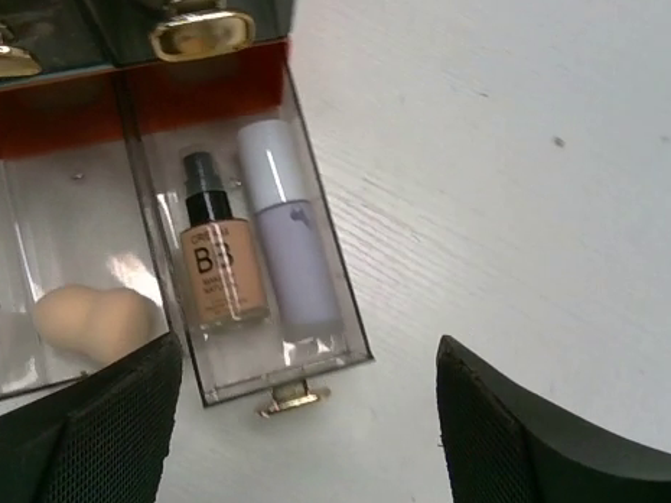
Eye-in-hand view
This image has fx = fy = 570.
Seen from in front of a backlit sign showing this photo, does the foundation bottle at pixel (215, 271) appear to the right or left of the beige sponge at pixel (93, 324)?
right
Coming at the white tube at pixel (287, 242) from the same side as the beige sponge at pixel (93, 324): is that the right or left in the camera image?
left
